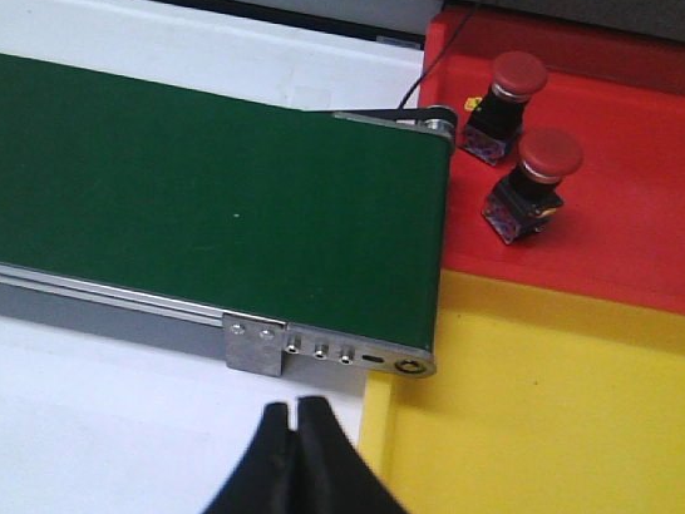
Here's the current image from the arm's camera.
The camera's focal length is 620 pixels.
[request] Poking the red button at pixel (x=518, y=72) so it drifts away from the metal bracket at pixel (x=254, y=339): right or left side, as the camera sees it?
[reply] Left.
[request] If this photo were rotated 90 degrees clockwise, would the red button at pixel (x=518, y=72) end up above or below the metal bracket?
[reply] Below.
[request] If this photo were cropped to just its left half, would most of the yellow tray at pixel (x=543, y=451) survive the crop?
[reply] No.
